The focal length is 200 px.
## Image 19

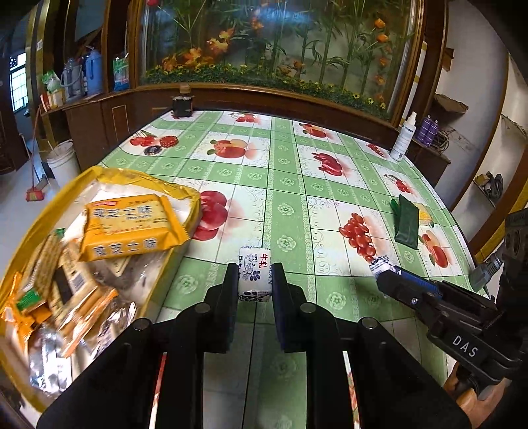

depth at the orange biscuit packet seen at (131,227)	14 cm
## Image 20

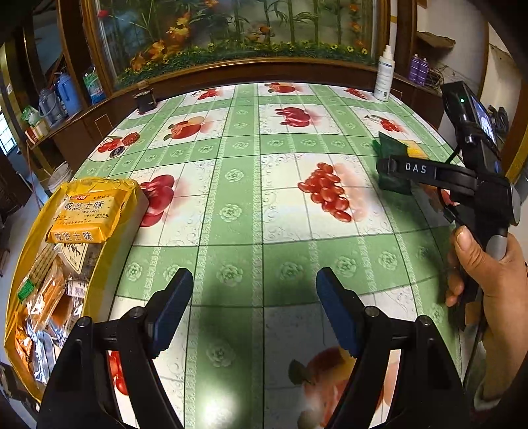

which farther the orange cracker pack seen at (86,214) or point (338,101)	Point (338,101)
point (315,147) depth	27 cm
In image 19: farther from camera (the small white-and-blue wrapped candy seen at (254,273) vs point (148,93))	Point (148,93)
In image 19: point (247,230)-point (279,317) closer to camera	Point (279,317)
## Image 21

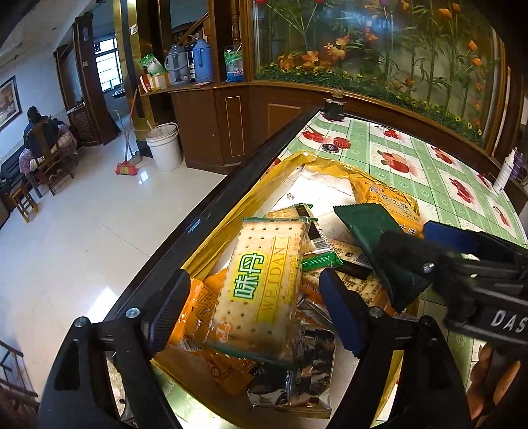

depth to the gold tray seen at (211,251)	17 cm
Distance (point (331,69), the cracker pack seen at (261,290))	133 cm
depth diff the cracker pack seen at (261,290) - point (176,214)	-123 cm
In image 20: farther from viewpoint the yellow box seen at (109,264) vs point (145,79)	Point (145,79)
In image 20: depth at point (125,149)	33 cm
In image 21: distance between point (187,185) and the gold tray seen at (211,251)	151 cm
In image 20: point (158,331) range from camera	7 cm
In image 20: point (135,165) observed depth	29 cm
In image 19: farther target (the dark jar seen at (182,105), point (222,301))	The dark jar seen at (182,105)
